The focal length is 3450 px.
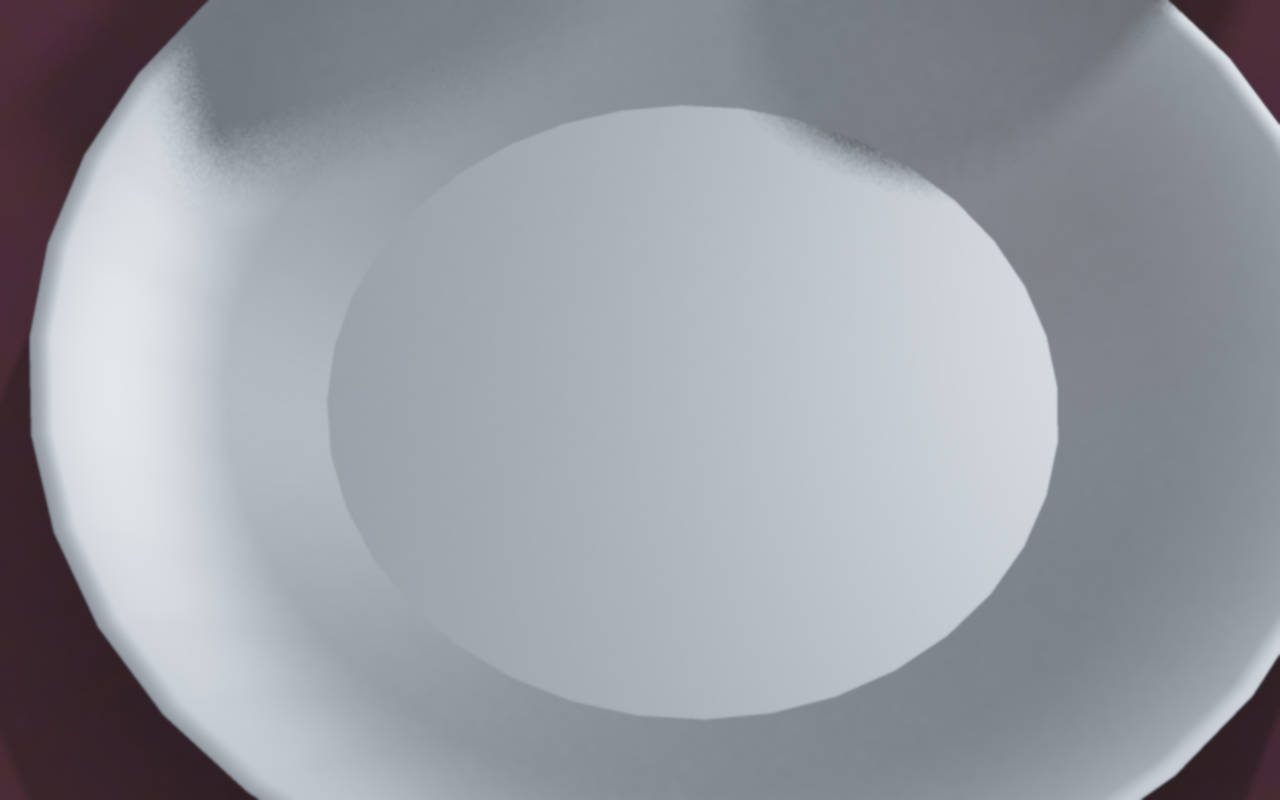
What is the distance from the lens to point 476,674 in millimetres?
468

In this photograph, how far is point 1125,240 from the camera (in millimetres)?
502

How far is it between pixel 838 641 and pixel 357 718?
0.221 feet

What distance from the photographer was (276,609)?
466 mm

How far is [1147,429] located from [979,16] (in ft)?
0.241

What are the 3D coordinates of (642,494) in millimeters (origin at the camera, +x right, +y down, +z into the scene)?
(0, 13, 485)

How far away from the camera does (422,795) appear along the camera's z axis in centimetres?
44.6

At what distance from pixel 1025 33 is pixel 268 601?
5.69 inches

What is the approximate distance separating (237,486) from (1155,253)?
0.136 m

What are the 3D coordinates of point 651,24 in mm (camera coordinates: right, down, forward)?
(2, -57, 525)

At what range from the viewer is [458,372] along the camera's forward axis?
0.496 meters

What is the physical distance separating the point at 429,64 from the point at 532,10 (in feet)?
0.060

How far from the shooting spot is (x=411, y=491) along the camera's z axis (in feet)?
1.592

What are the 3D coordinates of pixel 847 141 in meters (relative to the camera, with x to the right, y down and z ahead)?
(0.031, -0.039, 0.519)

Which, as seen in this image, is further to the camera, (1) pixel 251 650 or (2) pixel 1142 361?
(2) pixel 1142 361

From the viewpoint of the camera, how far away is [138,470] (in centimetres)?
47.2

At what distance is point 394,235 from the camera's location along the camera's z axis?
20.05 inches

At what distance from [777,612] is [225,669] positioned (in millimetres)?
77

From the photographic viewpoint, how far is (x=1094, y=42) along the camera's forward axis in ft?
1.683
